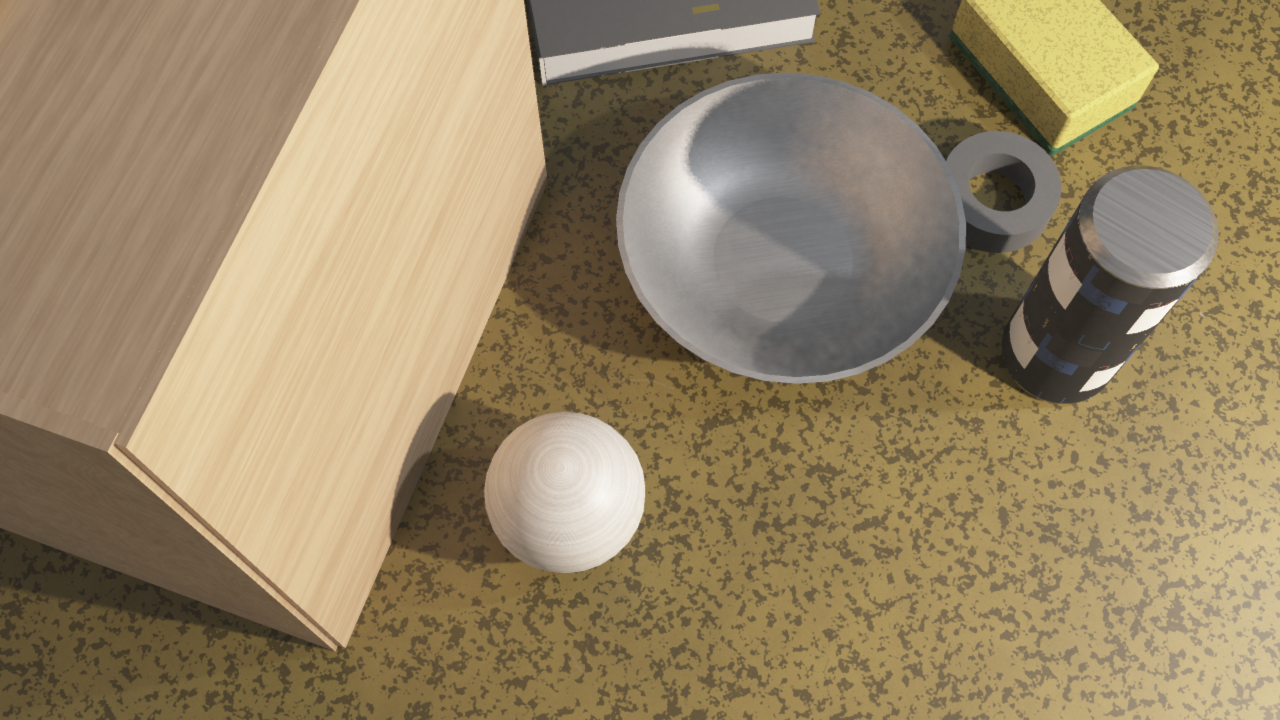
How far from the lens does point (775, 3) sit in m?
0.70

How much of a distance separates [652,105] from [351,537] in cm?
27.7

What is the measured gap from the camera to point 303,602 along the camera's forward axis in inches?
20.63

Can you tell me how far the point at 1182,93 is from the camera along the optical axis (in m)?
0.70

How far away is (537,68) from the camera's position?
2.336ft

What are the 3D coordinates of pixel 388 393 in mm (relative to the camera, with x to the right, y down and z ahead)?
(-99, 13, 544)

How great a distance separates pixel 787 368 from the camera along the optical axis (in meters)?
0.62

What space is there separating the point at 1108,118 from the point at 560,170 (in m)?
0.28

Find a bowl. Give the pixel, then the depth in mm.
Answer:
(791, 228), 672 mm

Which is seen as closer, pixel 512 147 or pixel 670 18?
pixel 512 147

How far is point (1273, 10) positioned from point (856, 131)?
9.67 inches

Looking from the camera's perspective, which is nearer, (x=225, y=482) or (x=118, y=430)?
(x=118, y=430)

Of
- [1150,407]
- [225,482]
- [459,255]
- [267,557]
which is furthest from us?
[1150,407]

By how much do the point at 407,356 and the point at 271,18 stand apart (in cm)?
18.5

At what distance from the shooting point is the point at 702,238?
670mm

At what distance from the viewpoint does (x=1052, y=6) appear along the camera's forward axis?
0.68 meters

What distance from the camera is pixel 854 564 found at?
0.61 metres

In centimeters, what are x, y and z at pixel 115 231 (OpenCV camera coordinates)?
(-14.0, -3.4, 37.0)
